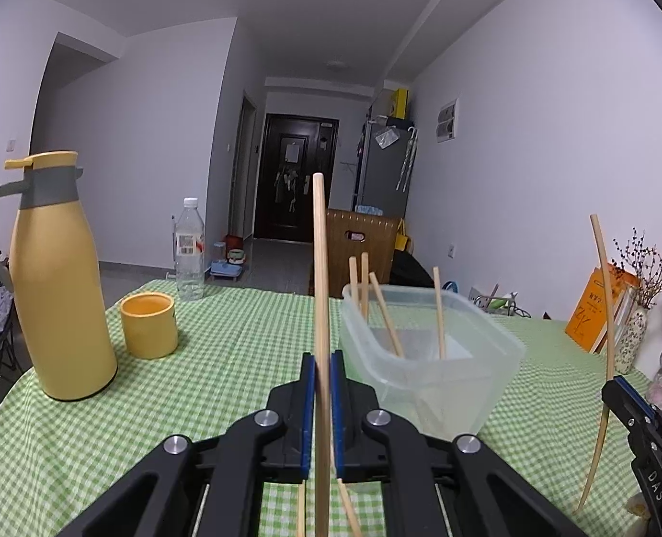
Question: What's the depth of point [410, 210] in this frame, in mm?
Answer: Seen from the camera, point [410, 210] lies at a depth of 2995 millimeters.

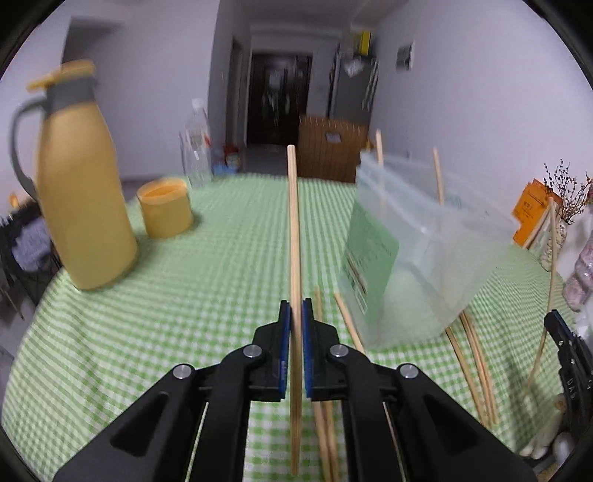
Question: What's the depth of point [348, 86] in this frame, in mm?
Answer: Seen from the camera, point [348, 86] lies at a depth of 2292 millimeters.

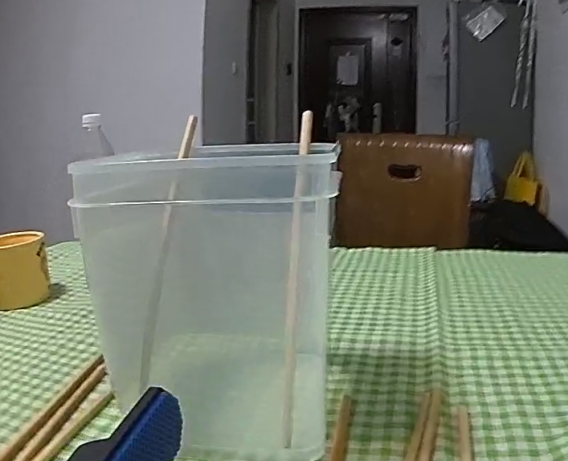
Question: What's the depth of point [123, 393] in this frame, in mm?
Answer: Seen from the camera, point [123, 393] lies at a depth of 277 millimeters.

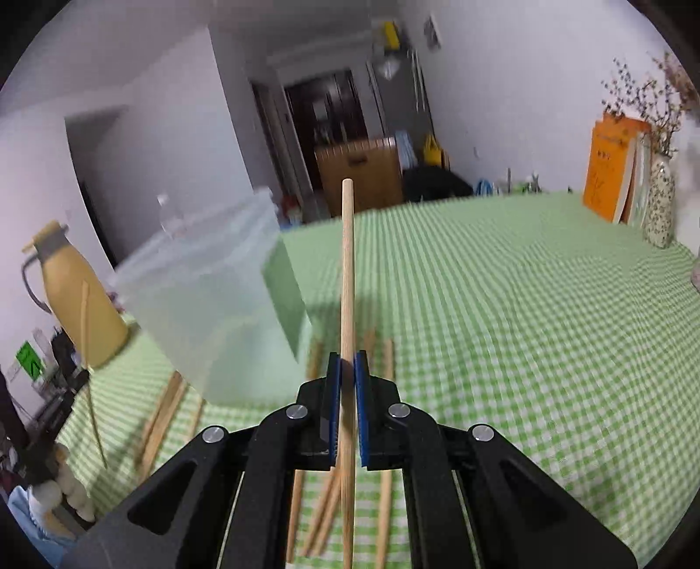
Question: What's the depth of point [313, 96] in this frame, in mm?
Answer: Seen from the camera, point [313, 96] lies at a depth of 3696 millimeters.

